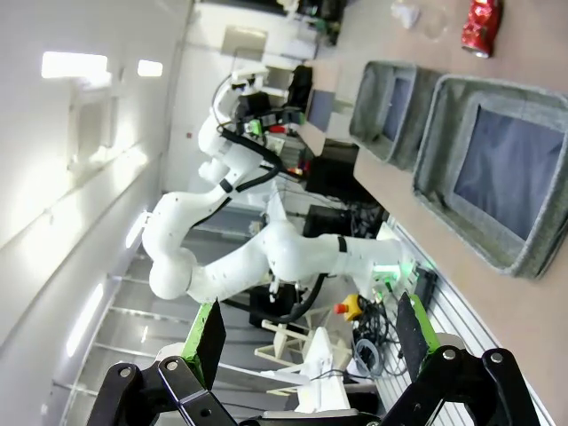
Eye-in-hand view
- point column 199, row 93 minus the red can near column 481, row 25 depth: 5.008 m
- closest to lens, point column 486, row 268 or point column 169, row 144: point column 486, row 268
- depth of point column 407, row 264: 0.871 m
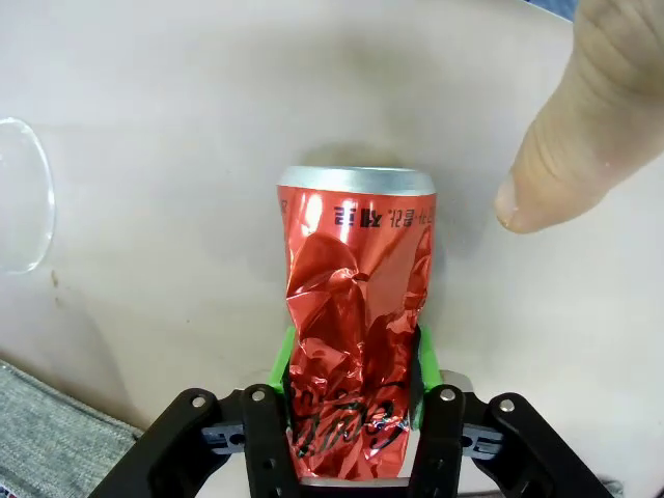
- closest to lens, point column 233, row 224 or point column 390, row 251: point column 390, row 251
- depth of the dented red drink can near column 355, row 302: 0.116 m
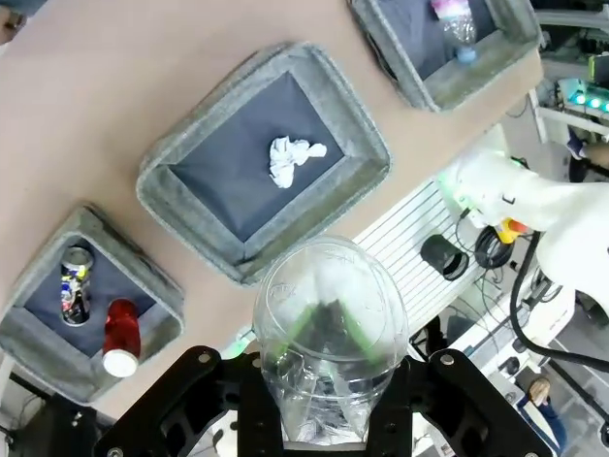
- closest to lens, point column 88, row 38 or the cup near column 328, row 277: the cup near column 328, row 277
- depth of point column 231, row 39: 0.407 m
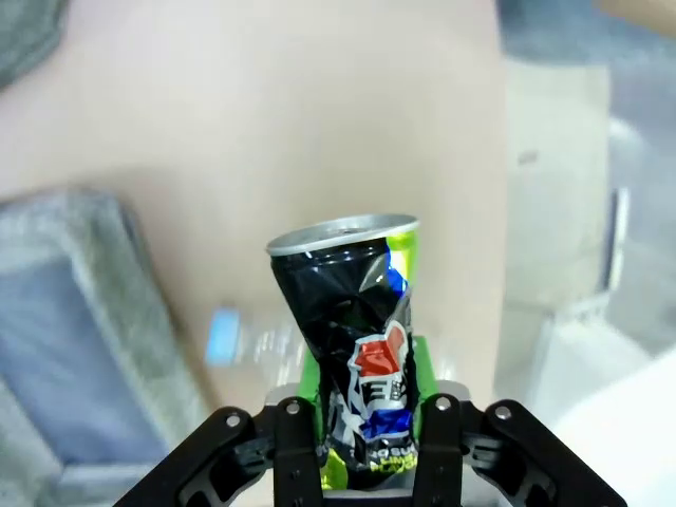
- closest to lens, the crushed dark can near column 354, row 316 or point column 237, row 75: the crushed dark can near column 354, row 316
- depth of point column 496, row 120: 0.230 m
